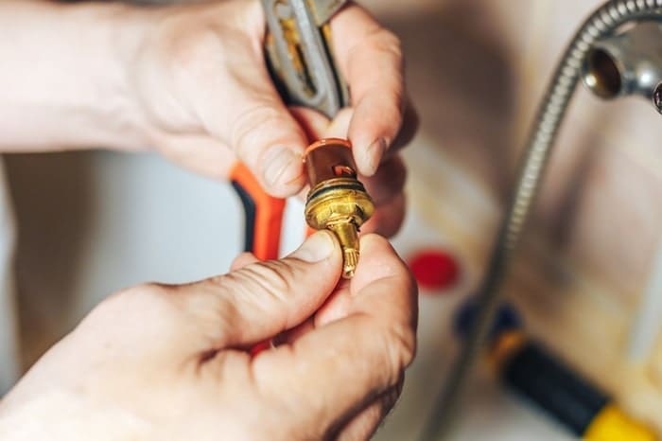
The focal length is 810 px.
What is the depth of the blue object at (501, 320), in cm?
66.0
